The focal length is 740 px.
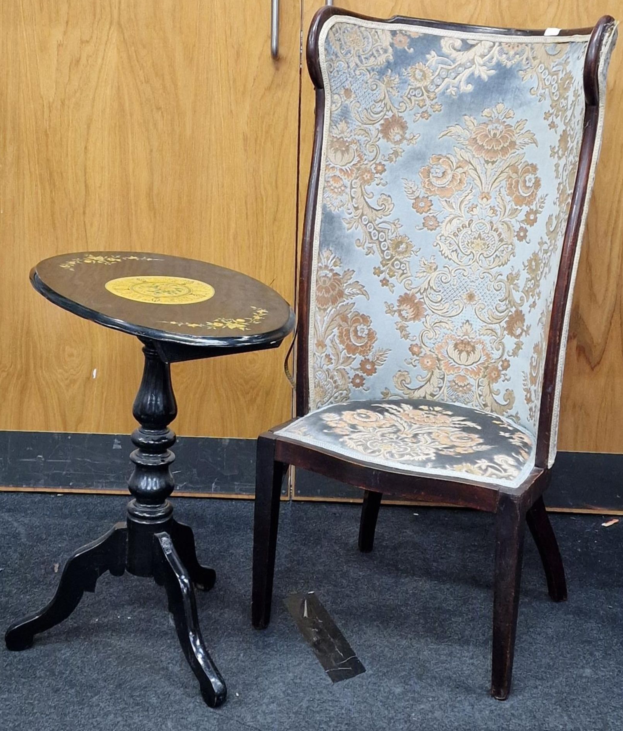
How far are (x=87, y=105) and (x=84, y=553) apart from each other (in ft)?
3.29

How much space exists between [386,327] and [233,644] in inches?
25.6

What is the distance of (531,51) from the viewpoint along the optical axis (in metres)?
1.33

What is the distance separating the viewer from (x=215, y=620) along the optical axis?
1376 millimetres

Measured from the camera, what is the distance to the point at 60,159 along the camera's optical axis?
5.61 feet

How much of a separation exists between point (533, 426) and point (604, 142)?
0.76 m

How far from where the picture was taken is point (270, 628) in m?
1.36

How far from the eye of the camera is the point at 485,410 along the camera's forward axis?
4.73ft

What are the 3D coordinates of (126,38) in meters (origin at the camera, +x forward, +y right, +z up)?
(1.65, -0.41, 0.73)

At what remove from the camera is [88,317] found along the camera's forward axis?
39.4 inches

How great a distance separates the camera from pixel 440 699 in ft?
3.91

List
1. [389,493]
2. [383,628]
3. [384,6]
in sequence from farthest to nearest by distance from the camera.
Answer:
1. [384,6]
2. [383,628]
3. [389,493]

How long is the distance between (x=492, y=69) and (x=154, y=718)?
1.24 metres

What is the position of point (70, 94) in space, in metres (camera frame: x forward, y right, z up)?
(1.68, -0.54, 0.61)

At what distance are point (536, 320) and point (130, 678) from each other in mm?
910

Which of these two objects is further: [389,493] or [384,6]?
[384,6]

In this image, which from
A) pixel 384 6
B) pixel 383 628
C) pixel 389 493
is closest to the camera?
pixel 389 493

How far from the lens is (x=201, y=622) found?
4.50ft

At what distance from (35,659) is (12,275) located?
0.91 metres

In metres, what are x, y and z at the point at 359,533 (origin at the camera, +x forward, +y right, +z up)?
(1.66, 0.11, -0.37)

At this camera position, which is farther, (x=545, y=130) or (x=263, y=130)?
(x=263, y=130)

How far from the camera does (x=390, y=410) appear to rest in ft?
4.48
